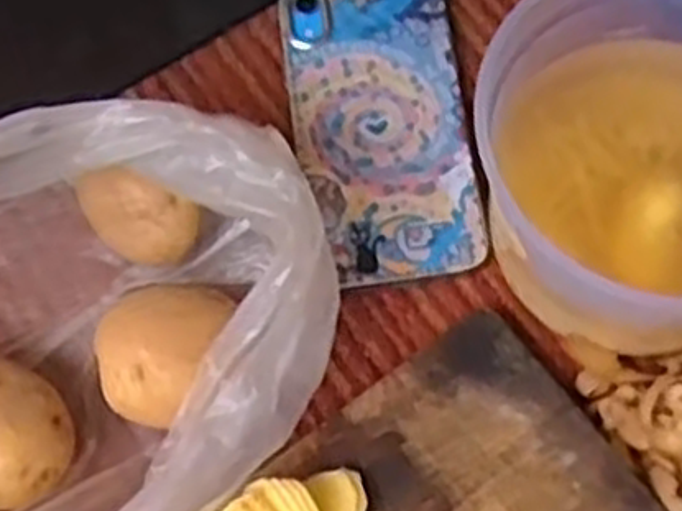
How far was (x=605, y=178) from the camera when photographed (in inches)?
18.54

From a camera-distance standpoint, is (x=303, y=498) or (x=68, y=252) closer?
(x=303, y=498)

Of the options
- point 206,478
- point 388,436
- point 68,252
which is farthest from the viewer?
point 68,252

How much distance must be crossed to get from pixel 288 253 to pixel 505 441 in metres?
0.117

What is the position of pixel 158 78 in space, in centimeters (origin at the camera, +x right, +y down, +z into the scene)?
(-8.5, -8.3, 53.3)

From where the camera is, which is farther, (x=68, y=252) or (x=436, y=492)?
(x=68, y=252)

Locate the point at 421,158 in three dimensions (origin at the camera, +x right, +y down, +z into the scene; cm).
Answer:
(3.6, -4.3, 50.1)

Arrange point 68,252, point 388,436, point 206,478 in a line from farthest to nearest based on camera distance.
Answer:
point 68,252 > point 388,436 > point 206,478

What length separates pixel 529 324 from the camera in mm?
480

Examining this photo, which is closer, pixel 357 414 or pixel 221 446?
pixel 221 446

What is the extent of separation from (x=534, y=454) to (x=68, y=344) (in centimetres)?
20.0

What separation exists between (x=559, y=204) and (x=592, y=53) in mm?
72

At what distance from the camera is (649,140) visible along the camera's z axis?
1.548 ft

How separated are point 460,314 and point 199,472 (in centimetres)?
13.8

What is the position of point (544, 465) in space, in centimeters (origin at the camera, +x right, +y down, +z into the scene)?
(8.0, 8.2, 44.0)

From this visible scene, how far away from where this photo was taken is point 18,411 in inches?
17.30

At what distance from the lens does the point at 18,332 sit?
0.492 m

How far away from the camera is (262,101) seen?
53.0 cm

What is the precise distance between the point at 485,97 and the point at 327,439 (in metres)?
0.149

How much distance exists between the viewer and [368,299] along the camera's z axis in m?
0.491

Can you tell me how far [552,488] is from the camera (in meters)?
0.436

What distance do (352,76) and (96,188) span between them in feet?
0.419

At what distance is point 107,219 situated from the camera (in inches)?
18.69
